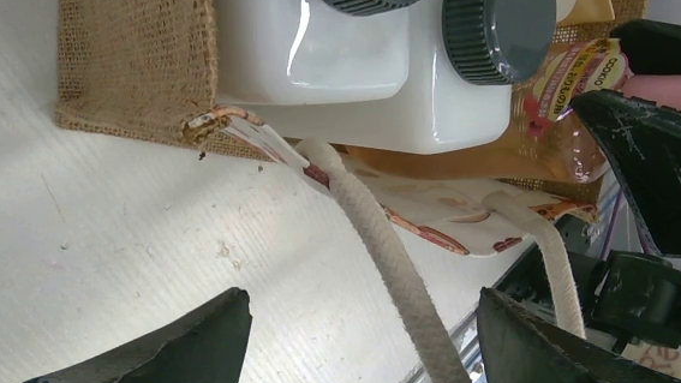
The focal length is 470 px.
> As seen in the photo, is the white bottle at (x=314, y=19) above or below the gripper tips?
above
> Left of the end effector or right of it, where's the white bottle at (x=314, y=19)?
left
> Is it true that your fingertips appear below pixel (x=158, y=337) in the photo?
no
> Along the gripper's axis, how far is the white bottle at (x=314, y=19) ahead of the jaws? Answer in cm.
2 cm
